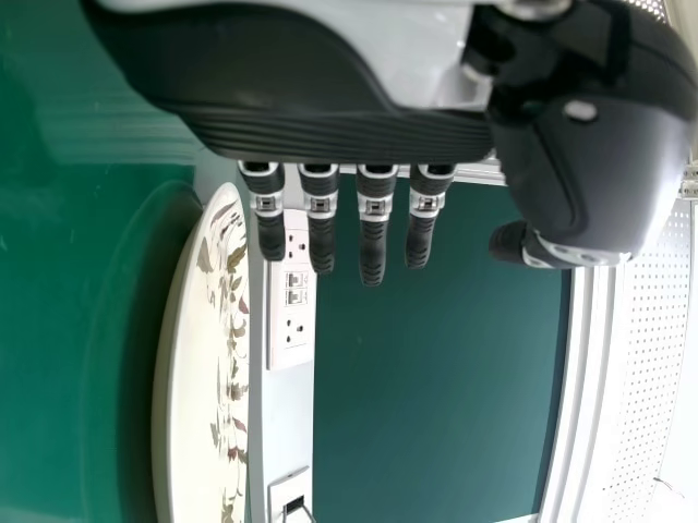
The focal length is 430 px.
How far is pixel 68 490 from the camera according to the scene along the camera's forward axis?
76 mm

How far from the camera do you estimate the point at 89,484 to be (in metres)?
0.087

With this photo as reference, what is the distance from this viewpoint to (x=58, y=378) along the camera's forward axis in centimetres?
7.8

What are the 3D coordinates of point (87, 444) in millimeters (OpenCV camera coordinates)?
(-69, 50, 89)

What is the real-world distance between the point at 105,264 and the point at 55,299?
26 mm

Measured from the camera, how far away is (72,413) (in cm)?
8.3

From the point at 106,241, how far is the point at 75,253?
0.056 feet

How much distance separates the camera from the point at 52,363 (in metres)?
0.076

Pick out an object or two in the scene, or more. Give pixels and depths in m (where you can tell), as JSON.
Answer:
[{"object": "green table", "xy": [65, 328], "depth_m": 0.083}, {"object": "cream plate", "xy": [194, 381]}, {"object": "dark green panel", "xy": [436, 372]}, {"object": "white socket panel", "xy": [291, 337]}]

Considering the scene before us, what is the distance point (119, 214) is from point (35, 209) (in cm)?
4.2

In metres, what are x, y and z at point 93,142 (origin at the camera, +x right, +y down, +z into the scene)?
(-0.066, -0.027, 0.092)

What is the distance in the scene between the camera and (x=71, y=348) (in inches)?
3.34

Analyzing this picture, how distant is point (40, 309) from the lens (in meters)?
0.072

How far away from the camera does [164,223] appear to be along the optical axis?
0.501 feet
